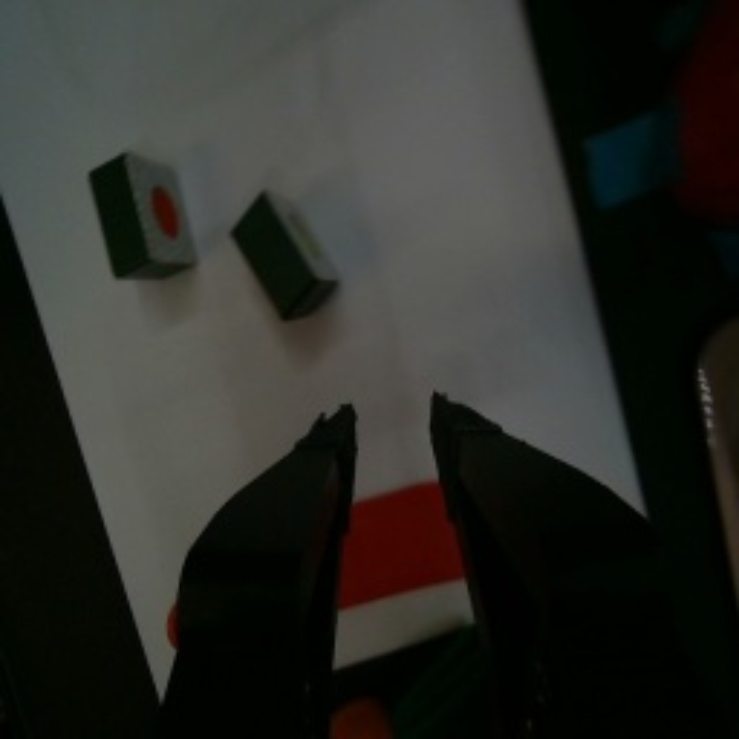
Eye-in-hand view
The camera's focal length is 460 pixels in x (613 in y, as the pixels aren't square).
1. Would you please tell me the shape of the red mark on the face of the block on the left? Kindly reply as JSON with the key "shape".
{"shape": "oval"}
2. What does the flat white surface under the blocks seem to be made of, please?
Possibly paper or smooth board
3. Camera-to-point near column 165, row 212 range in inches?
8.5
4. Compute the norm of the vector from the point near column 165, row 212 to the white board near column 402, row 174. Give it in inches.
4.5
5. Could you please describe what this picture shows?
A dim view past two dark gripper fingers shows a white surface with two small green-and-white blocks and a red patch on it, with dark surroundings and a few other objects at the edges.
6. What's the 3D distance the point near column 284, row 252 to pixel column 489, row 365 in inches?
3.9
7. Pixel column 457, row 168 closer than 4 inches to the lens?
no
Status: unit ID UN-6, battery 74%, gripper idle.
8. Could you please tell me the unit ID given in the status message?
UN-6
